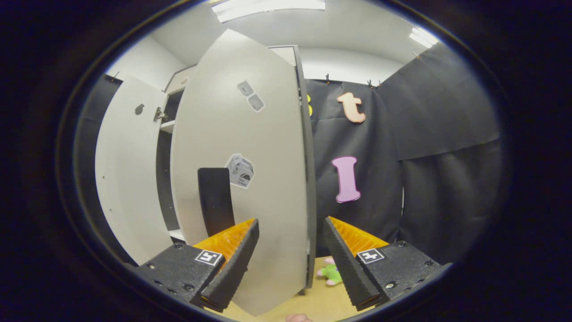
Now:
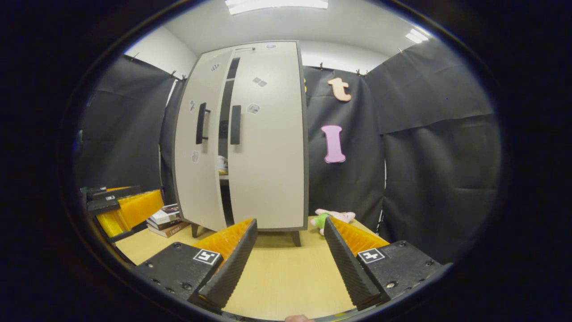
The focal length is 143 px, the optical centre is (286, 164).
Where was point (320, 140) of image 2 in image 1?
[331, 176]
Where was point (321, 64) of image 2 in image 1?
[327, 76]
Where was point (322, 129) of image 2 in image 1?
[334, 162]
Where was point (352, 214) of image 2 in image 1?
hidden
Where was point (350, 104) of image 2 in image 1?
[365, 126]
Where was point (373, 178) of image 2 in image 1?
[389, 211]
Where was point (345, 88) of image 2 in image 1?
[357, 106]
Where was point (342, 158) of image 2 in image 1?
[356, 195]
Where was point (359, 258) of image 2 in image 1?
on the gripper
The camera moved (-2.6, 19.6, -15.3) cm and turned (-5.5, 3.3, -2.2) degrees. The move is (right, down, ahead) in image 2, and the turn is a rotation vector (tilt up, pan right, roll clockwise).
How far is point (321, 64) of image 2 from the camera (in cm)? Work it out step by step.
In image 1: (327, 76)
Lens distortion: too large to triangulate
Depth: about 98.3 cm
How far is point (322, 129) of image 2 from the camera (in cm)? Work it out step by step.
In image 1: (334, 162)
Lens distortion: too large to triangulate
Depth: about 96.1 cm
